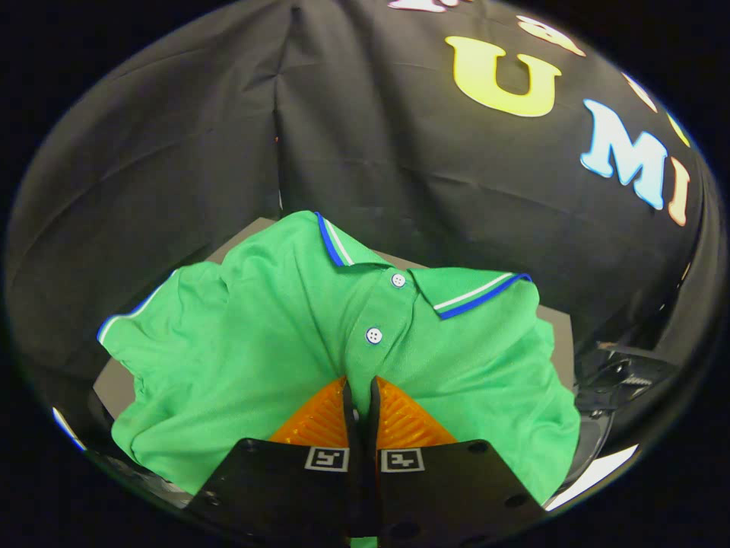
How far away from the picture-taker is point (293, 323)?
0.522 ft

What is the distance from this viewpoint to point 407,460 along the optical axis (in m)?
0.057

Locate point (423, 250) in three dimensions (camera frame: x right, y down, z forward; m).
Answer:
(0.201, -0.095, 0.832)

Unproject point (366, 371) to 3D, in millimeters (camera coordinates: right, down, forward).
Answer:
(0, 63, 132)

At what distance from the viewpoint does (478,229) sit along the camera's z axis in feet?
2.317

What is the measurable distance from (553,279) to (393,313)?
0.830 metres

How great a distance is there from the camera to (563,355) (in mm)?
166

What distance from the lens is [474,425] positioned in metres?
0.103

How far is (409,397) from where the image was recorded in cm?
11.1

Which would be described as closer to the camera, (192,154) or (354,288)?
(354,288)

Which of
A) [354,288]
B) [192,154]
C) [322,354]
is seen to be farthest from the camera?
[192,154]

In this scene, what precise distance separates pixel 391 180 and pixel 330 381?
69.6cm

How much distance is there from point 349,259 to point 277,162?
659 mm

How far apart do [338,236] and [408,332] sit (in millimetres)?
105

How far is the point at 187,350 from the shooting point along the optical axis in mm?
139

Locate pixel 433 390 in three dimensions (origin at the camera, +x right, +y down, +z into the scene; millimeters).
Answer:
(39, 76, 124)

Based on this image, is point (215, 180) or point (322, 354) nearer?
point (322, 354)

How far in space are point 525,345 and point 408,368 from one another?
8.6 centimetres

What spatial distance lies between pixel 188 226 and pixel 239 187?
0.192 m

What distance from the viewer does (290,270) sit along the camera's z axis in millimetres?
185

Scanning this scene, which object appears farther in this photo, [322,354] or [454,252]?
[454,252]

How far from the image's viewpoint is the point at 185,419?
9.6 cm

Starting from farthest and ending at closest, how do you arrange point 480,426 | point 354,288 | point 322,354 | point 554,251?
point 554,251 → point 354,288 → point 322,354 → point 480,426
